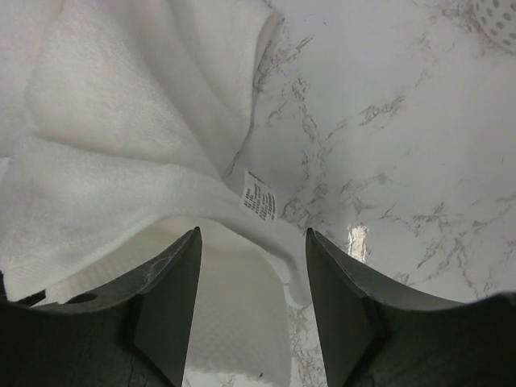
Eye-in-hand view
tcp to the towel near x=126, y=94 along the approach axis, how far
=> Still 9.7 cm.
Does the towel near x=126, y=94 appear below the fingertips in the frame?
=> No.
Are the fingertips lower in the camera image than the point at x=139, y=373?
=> No.
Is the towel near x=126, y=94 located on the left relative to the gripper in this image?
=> Yes.
